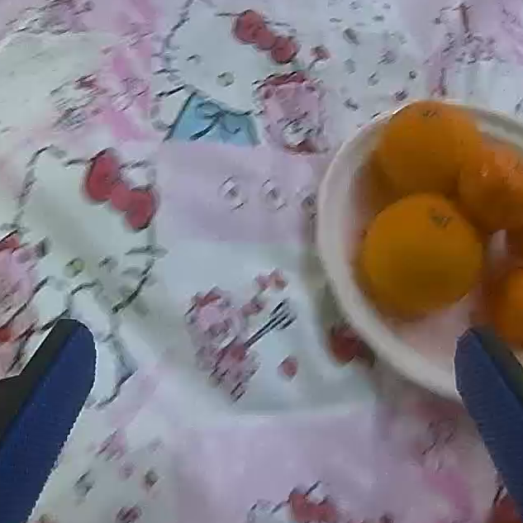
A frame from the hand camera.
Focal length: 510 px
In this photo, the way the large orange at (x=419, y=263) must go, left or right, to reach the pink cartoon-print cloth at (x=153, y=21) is left.
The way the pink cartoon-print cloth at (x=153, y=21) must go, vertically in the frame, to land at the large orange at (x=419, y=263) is down.
